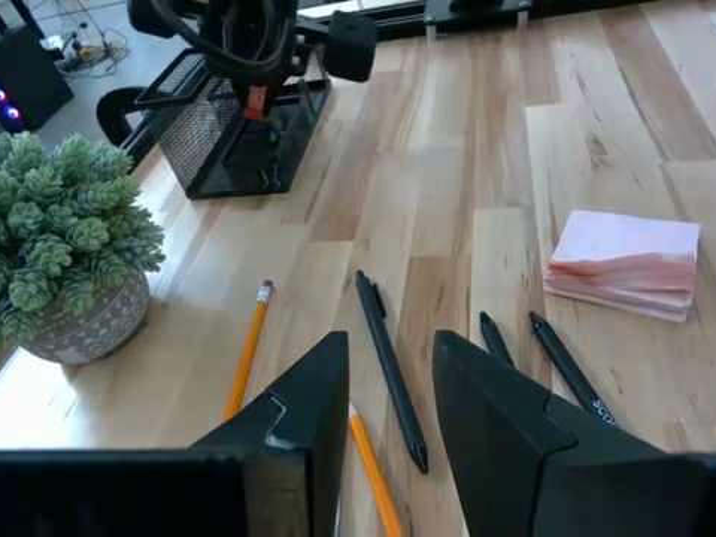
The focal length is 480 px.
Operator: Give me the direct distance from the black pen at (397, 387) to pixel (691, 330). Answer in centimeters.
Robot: 16.3cm
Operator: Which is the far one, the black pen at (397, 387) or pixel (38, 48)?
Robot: pixel (38, 48)
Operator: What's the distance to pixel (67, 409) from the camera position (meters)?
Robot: 0.318m
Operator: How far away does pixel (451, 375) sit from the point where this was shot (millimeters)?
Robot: 89mm
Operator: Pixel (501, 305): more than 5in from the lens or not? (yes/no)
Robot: yes
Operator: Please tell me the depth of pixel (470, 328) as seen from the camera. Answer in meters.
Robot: 0.294m
